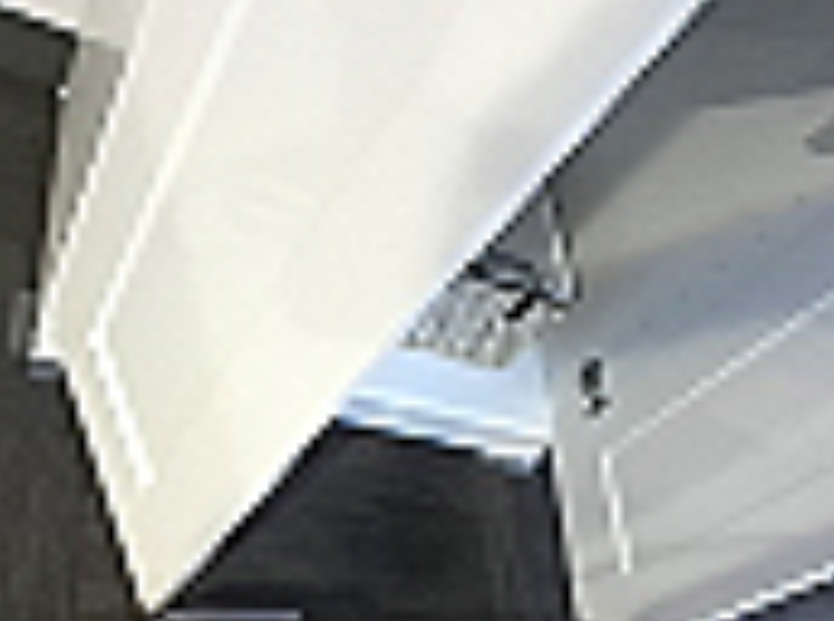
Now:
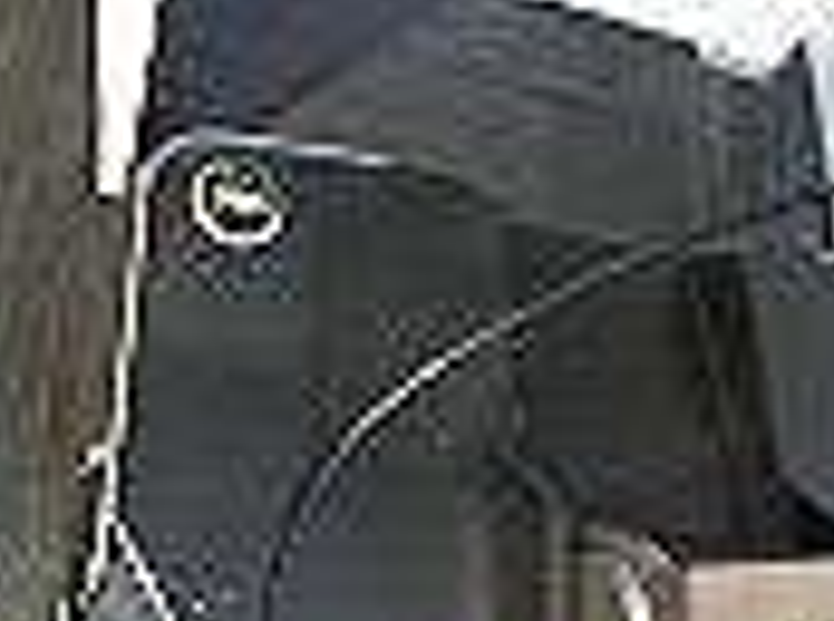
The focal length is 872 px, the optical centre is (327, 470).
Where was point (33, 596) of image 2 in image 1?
out of view
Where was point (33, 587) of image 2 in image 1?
out of view
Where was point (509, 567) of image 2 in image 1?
out of view
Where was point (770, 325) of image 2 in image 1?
out of view
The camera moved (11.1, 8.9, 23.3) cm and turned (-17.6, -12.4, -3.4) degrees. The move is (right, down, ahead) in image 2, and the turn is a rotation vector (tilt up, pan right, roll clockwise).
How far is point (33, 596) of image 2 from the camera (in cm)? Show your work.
Match in image 1: out of view, so can't triangulate
Estimated depth ≈ 68.3 cm
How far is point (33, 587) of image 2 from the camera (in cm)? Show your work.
Match in image 1: out of view, so can't triangulate
Estimated depth ≈ 68.5 cm
